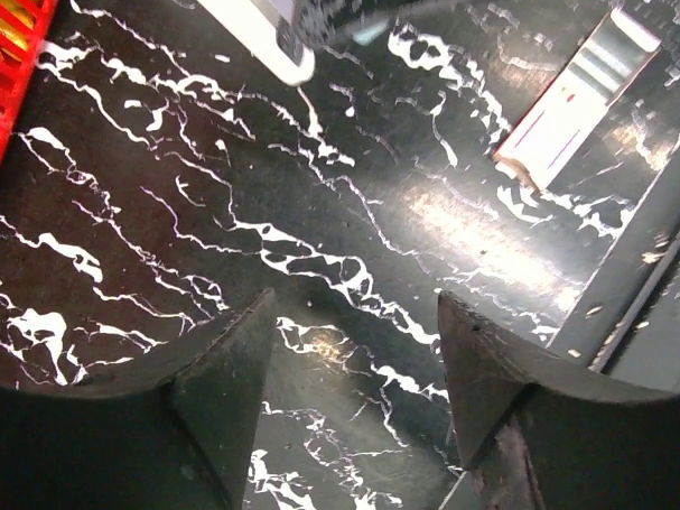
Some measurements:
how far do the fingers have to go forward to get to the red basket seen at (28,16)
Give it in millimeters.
207 mm
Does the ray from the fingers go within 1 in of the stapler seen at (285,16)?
no
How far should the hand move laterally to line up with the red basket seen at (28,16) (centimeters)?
left: 21.1 cm
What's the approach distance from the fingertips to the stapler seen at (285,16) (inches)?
2.7 in
